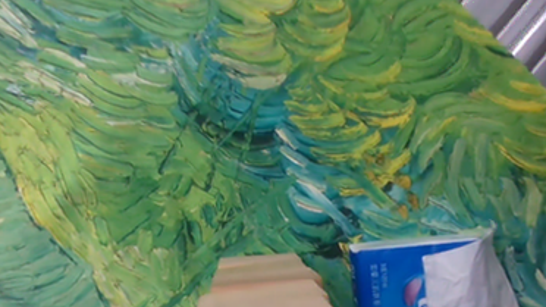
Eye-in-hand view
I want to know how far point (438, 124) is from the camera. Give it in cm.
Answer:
54.0 cm
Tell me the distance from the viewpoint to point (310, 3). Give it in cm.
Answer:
54.0 cm
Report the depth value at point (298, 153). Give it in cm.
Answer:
53.3 cm
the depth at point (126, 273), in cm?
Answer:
51.9 cm
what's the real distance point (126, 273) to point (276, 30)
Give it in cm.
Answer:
22.7 cm
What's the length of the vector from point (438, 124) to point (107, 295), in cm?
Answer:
29.8 cm
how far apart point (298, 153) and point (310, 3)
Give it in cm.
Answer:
12.1 cm
